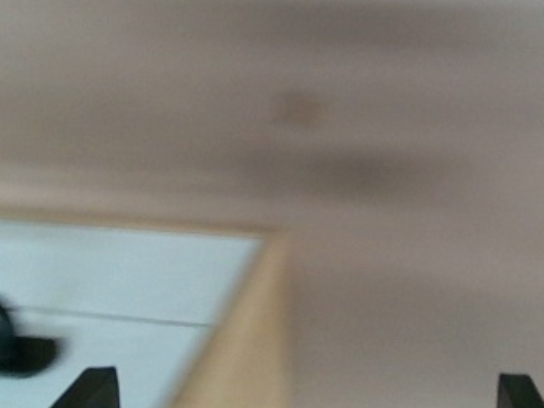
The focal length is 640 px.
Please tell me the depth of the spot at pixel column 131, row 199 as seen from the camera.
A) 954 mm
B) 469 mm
B) 469 mm
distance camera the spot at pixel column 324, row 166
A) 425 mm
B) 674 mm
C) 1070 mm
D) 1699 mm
A) 425 mm
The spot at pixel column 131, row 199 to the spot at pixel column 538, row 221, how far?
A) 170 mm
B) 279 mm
B) 279 mm
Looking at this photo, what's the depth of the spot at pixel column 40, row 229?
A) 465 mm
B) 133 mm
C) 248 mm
A) 465 mm
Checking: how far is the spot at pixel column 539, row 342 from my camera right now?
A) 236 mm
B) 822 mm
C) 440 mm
C) 440 mm
